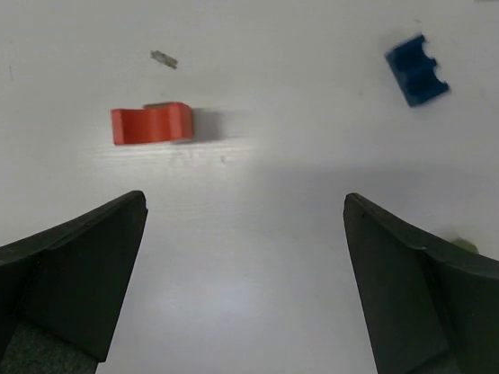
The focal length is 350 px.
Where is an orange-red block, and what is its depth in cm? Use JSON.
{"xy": [168, 121], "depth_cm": 28.9}
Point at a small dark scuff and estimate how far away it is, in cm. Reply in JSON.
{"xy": [160, 57], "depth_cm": 36.8}
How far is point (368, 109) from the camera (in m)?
0.353
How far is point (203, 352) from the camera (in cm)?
37.1
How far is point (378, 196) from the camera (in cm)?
35.4
